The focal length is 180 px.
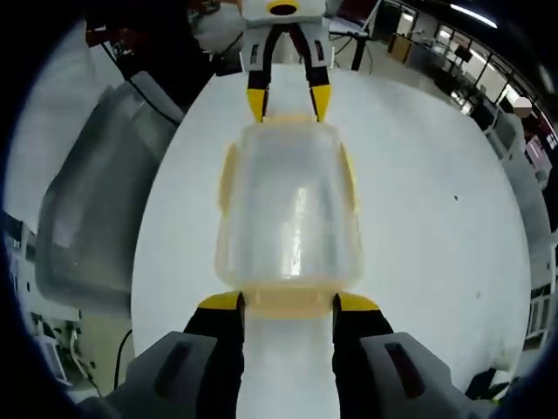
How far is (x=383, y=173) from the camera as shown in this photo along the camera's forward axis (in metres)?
0.27

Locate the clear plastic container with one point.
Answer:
(289, 205)

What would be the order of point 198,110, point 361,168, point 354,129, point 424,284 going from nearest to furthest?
point 424,284, point 361,168, point 354,129, point 198,110

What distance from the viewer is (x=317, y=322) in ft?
0.61

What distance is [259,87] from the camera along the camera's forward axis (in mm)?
167

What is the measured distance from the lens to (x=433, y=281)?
0.650 ft

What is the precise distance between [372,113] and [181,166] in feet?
1.34

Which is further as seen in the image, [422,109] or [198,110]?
[422,109]

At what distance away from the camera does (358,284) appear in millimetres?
203

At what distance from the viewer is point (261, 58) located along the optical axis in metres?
0.14

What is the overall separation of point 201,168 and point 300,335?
0.28m

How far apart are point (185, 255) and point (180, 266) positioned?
0.057 ft

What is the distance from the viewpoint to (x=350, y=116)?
0.33m

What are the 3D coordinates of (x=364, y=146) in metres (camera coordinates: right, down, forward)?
(0.140, -0.119, 0.296)

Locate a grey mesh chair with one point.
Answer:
[87, 201]

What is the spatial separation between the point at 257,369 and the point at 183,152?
1.180 ft

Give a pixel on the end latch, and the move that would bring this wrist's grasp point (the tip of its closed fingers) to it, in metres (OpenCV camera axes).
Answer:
[288,300], offset (-0.010, 0.003, -0.015)

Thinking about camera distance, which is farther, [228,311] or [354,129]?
[354,129]

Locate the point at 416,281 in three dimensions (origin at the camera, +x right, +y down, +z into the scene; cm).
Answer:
(18.4, 9.7, 20.1)

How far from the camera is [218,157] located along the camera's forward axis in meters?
0.28
